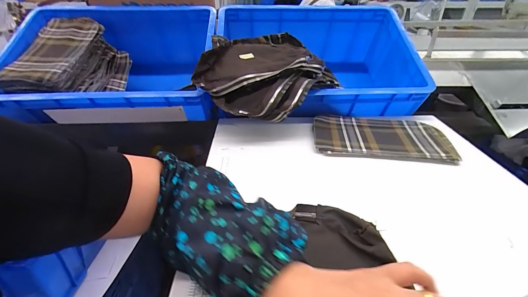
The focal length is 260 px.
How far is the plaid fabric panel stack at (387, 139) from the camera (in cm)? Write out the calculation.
Edges: (313, 137), (455, 147)
Actual size ≈ 30.4 cm
Size in pixels = √((455 − 313)² + (147 − 137)²) = 142 px
Distance from the camera = focal length × actual size / size in pixels = 260 × 30.4 / 142 = 55.7 cm
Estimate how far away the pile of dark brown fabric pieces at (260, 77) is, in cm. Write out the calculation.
Edges: (185, 86), (340, 86)
Actual size ≈ 36.8 cm
Size in pixels = 340 − 185 = 155 px
Distance from the camera = focal length × actual size / size in pixels = 260 × 36.8 / 155 = 61.7 cm
